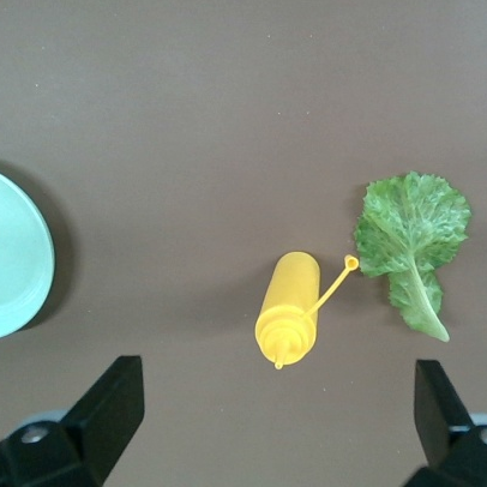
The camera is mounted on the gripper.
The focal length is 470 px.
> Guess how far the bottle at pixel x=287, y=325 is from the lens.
35cm
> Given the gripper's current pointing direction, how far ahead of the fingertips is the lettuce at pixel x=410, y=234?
30cm
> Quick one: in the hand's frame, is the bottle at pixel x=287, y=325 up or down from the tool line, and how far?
5cm down
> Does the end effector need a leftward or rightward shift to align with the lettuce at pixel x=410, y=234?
Right
